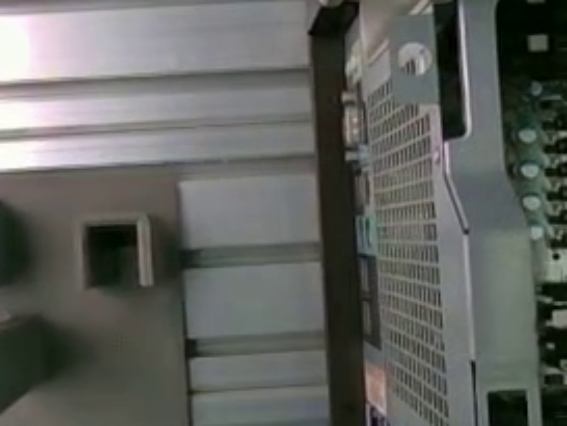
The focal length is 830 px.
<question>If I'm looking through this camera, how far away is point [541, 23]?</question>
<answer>35.3 cm</answer>
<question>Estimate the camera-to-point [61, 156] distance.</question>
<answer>36.5 cm</answer>
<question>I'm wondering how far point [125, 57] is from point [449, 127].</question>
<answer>19.2 cm</answer>
